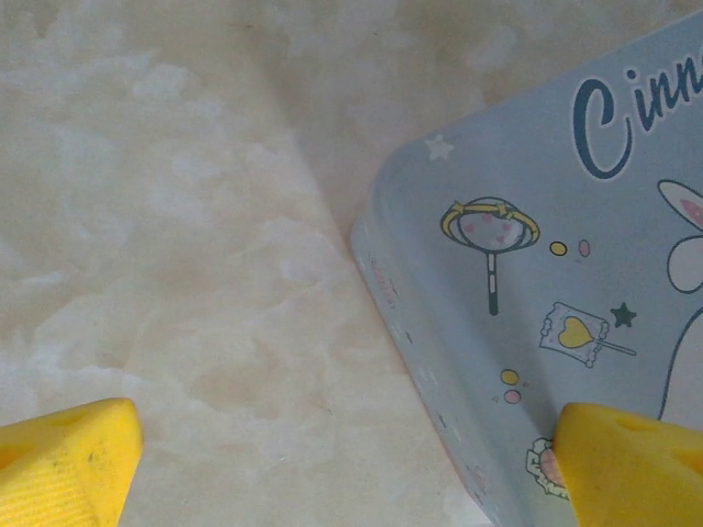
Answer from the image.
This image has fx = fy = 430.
1. Length of the straight line joining point (242, 235) and point (312, 179)? I need it in millimetres.
34 millimetres.
2. What is the direct line distance between point (374, 428) and point (282, 448)? I need it in millimetres.
35 millimetres.
3. Next, the distance between point (504, 393) and point (581, 248). I need it in millimetres.
36 millimetres.
